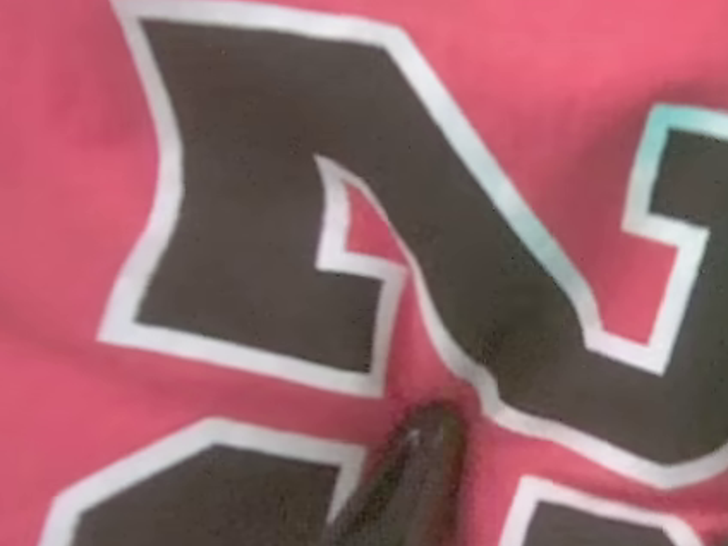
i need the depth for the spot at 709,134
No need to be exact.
9 cm
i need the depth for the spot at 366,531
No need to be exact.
9 cm
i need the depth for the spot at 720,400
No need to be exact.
8 cm
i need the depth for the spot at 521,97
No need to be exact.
9 cm
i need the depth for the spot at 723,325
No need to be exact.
8 cm
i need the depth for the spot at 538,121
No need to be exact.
9 cm
